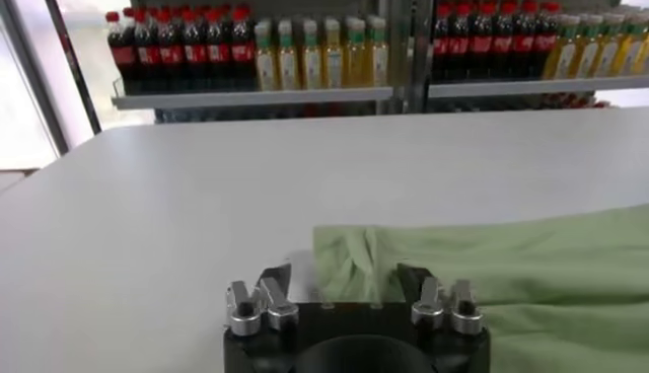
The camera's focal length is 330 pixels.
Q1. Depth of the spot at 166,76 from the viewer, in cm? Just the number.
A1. 104.0

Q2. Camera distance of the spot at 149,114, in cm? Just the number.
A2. 149.6

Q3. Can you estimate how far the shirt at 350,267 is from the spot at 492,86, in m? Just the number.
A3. 1.077

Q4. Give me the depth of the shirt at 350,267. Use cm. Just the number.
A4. 25.4

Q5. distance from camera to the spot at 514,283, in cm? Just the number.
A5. 23.8

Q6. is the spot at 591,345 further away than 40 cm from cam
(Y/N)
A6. N

